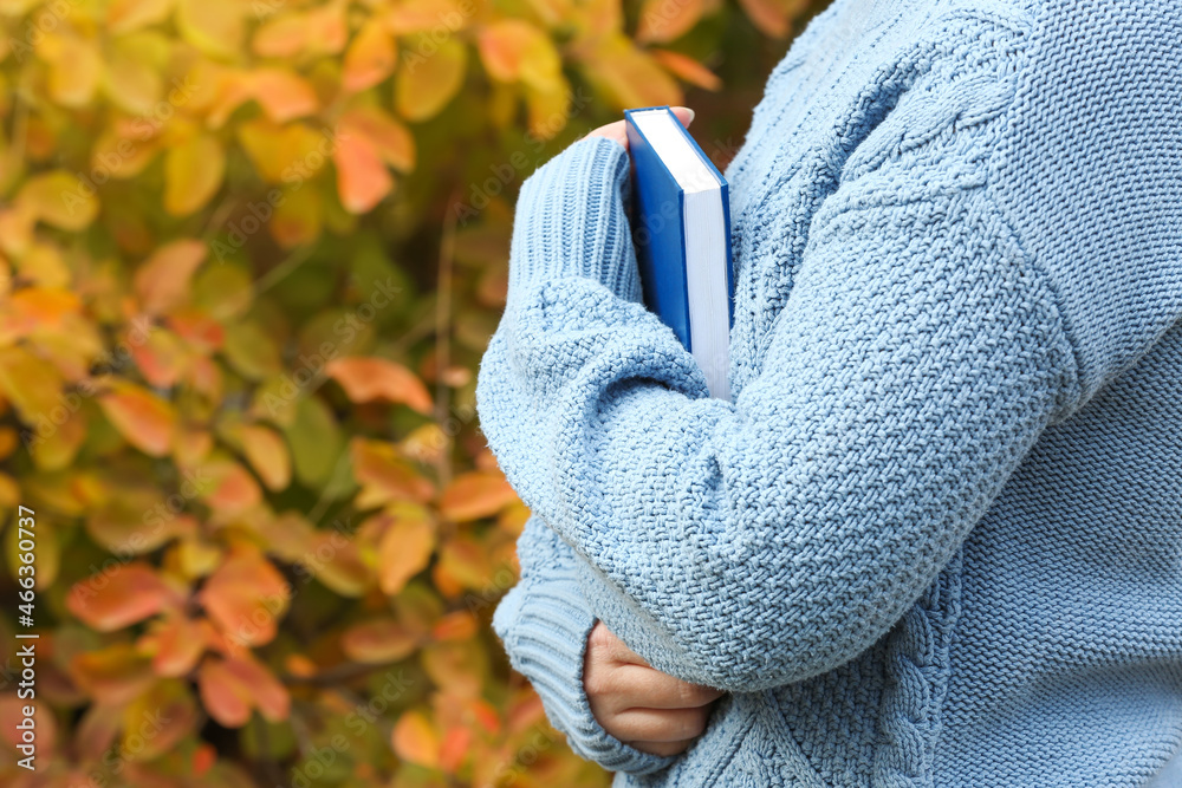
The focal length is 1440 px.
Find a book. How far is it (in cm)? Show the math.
Position in the image: (683, 239)
Endpoints: (653, 106), (719, 397)
Span in the image = √((719 - 653)² + (397 - 106)²) = 298 px
Physical span ≈ 18.0 cm
Depth = focal length · physical span / span in the image = 1440 · 18.0 / 298 = 87.0 cm
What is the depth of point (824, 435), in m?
0.709
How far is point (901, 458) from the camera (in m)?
0.704
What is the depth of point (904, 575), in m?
0.725
